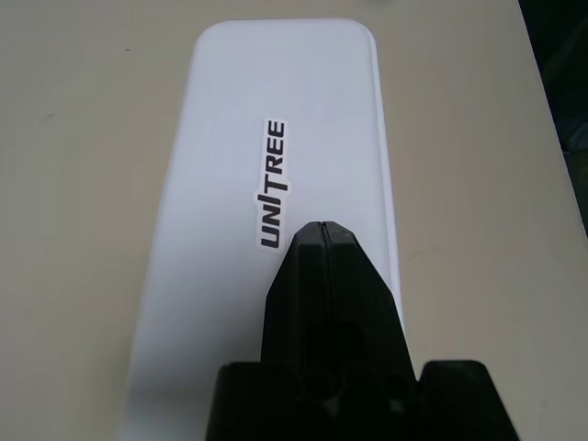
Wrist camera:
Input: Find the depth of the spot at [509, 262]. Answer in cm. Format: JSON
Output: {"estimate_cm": 14.3}
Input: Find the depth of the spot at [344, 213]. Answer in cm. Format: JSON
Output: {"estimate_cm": 12.9}
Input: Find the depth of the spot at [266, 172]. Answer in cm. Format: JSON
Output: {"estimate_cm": 13.6}
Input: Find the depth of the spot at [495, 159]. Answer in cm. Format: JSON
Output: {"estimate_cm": 16.2}
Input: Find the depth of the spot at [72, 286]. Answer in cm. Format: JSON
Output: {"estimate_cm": 14.1}
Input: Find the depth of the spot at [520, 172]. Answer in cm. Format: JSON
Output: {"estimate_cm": 15.9}
